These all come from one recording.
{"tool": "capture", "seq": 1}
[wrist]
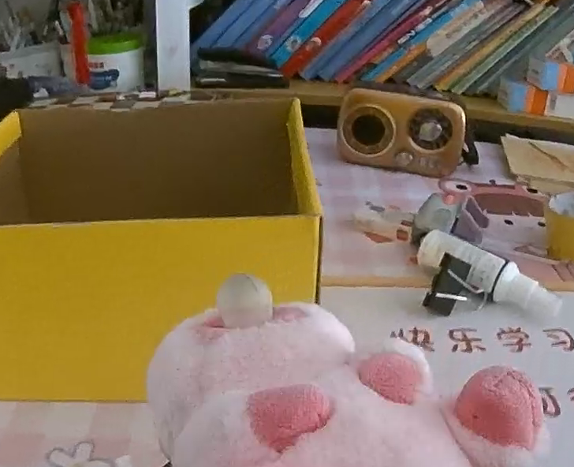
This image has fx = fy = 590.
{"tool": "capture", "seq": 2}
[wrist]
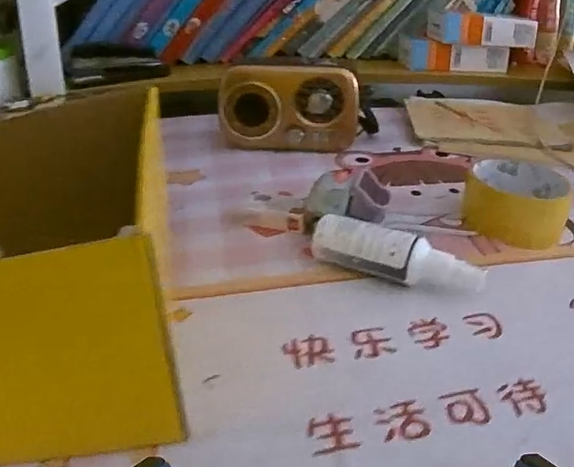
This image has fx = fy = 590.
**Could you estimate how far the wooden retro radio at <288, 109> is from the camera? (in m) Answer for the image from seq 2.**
approximately 0.563 meters

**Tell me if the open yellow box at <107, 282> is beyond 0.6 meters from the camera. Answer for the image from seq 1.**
no

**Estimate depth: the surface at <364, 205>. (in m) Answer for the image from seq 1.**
approximately 0.525 meters

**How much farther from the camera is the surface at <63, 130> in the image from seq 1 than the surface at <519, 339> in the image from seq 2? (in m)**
0.121 meters

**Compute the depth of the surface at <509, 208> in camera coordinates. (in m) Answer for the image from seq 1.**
approximately 0.572 meters

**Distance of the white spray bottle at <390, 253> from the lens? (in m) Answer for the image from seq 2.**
approximately 0.373 meters

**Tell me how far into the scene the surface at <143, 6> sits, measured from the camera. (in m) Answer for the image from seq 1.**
approximately 0.929 meters

